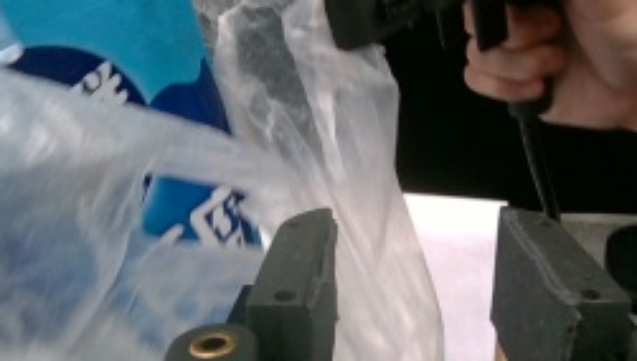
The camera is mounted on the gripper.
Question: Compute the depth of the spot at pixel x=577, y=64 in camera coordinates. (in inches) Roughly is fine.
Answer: about 11 in

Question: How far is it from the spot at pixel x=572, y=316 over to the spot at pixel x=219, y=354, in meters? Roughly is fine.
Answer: about 0.05 m

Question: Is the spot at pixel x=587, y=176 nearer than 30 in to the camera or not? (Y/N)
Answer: N

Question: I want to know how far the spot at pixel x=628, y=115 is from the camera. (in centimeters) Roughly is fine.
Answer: about 30 cm

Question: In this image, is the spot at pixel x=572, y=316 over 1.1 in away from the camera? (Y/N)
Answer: Y

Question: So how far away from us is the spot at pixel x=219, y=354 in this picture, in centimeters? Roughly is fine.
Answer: about 7 cm

